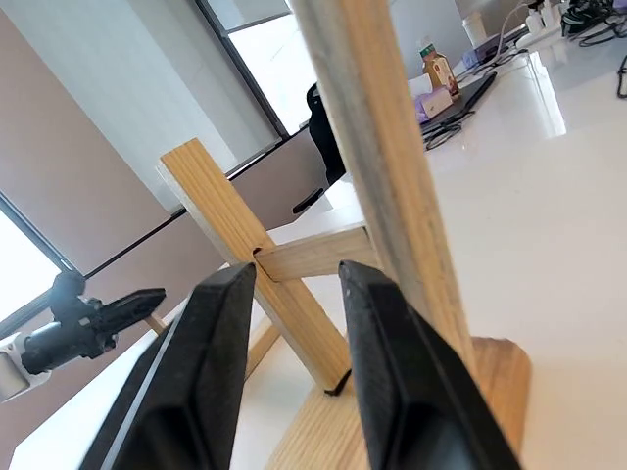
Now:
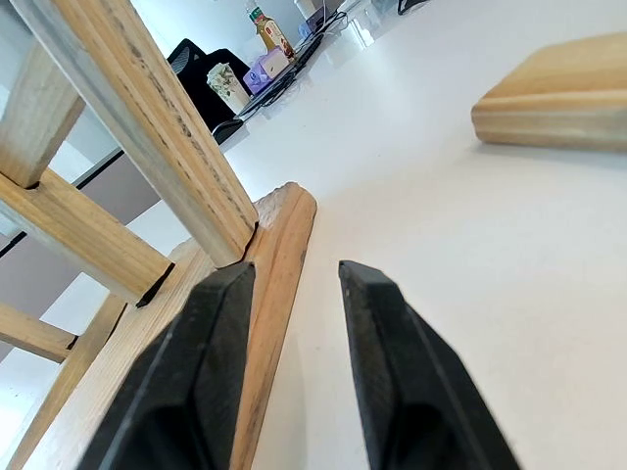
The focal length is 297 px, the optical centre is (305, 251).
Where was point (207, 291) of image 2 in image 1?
on the gripper
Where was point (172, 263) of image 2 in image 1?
hidden
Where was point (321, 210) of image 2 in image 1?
[530, 370]
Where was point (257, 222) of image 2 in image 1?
hidden
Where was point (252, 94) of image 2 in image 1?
hidden
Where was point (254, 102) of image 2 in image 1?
hidden
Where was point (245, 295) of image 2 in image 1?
on the gripper
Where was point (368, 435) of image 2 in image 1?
on the gripper
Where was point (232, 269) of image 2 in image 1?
on the gripper
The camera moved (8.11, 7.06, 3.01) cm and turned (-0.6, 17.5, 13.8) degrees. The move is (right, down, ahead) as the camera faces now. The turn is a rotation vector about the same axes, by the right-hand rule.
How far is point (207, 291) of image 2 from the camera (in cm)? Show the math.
In image 1: it moves with the camera, so can't triangulate
Depth: about 7.6 cm
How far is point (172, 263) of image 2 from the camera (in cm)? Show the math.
In image 1: hidden, so can't triangulate
Depth: about 22.5 cm
